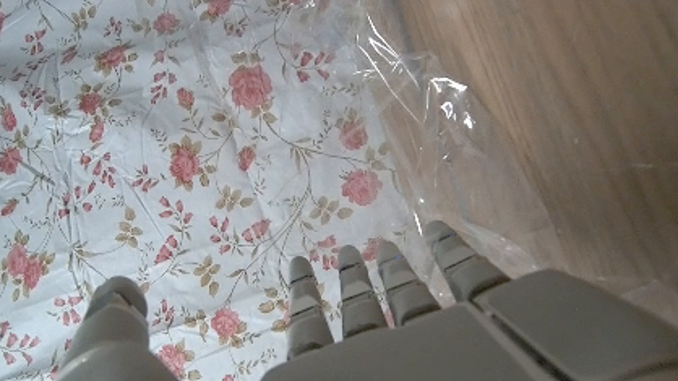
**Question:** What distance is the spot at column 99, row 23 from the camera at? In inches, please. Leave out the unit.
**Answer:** 31.1

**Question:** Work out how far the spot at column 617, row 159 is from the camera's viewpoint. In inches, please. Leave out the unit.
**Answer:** 5.2

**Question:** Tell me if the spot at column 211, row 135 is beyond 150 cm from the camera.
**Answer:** No.

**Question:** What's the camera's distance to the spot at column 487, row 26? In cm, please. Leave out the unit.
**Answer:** 19.6

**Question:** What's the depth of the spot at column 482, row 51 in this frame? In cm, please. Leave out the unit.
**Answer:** 20.8

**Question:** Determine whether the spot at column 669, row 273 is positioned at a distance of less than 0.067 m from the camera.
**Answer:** No.

